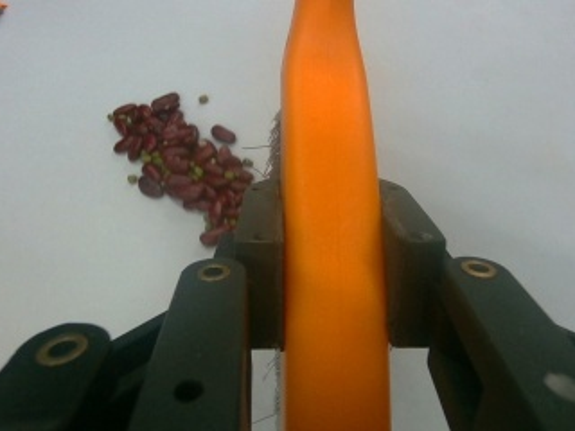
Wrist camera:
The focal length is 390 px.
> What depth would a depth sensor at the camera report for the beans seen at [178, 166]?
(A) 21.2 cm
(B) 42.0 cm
(A)
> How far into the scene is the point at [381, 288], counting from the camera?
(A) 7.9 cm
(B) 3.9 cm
(A)
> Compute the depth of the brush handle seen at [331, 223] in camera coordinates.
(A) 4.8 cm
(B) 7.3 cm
(B)
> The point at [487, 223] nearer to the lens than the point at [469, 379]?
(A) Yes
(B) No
(B)
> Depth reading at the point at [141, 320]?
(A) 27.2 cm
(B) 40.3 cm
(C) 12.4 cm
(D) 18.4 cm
(D)
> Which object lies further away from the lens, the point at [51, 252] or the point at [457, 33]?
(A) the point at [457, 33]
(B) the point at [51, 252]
(A)
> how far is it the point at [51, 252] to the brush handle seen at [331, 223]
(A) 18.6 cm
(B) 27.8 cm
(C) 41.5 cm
(A)
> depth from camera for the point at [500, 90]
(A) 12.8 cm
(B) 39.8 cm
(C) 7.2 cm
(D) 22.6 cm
(D)
